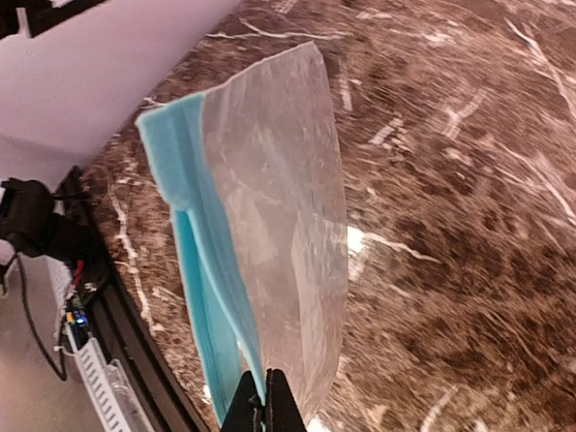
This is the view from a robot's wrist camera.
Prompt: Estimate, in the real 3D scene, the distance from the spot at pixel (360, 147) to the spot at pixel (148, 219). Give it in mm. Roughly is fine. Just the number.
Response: 272

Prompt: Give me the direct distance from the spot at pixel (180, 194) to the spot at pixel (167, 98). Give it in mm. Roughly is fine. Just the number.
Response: 549

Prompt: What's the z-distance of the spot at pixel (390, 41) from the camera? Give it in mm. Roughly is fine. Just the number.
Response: 375

